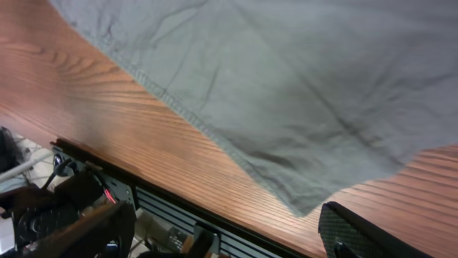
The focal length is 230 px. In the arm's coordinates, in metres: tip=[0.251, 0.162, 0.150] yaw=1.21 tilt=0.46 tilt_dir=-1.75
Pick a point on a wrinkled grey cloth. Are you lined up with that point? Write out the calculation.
Wrinkled grey cloth: at (312, 82)
Spot straight below the gripper: (301, 90)
Gap right in the image ≈ 0.008 m
Gap up in the image ≈ 0.010 m
Image right, in the arm's axes = (cos(yaw), sin(yaw)) = (cos(1.21), sin(1.21)) = (0.353, 0.936)
Image up, in the arm's axes = (-sin(yaw), cos(yaw)) = (-0.936, 0.353)
Move = gap right × image right + gap up × image up = 0.008 × (0.353, 0.936) + 0.010 × (-0.936, 0.353) = (-0.007, 0.011) m
Target = tip + move = (0.251, 0.162) + (-0.007, 0.011) = (0.244, 0.173) m
Length of the move = √((-0.007)² + 0.011²) = 0.013 m
Lined up (within 0.02 m)? 0.013 < 0.02, so yes
